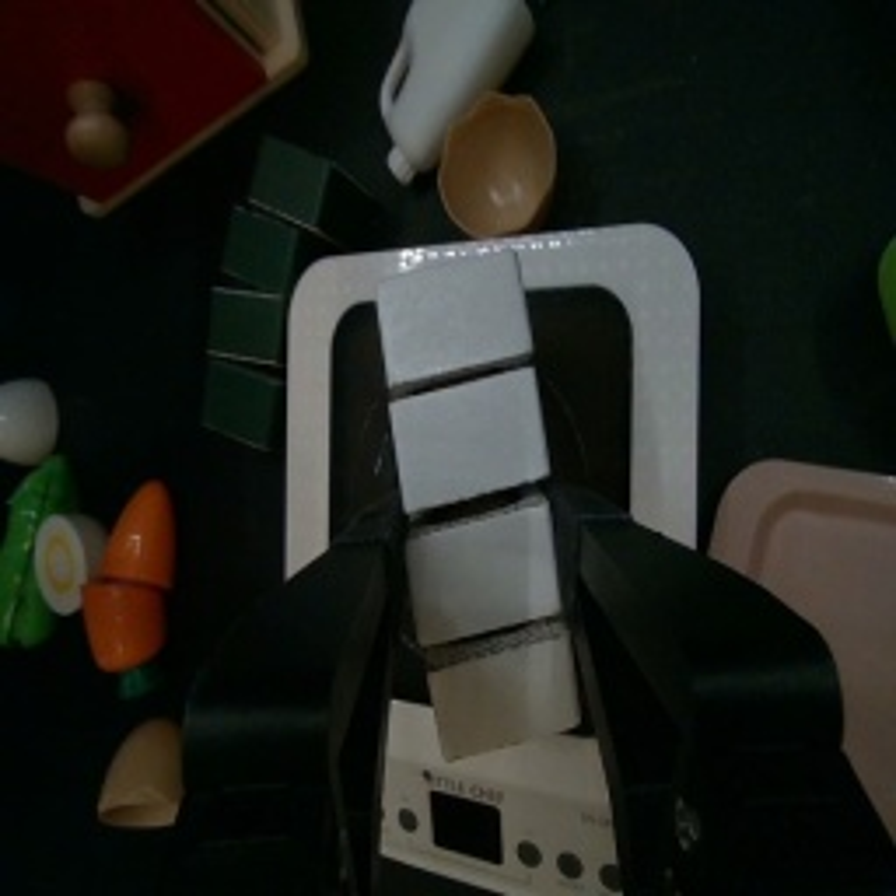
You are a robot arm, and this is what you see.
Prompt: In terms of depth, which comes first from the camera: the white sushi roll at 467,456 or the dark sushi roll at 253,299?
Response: Closer: the white sushi roll

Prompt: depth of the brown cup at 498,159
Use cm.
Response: The brown cup at 498,159 sits about 21.9 cm away.

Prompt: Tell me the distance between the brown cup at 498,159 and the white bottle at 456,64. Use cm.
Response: approx 3.1 cm

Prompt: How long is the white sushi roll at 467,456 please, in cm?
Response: Best guess, 3.4 cm.

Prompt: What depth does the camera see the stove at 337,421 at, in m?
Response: Around 0.231 m.

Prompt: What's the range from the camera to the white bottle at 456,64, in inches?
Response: Its depth is about 8.4 in.

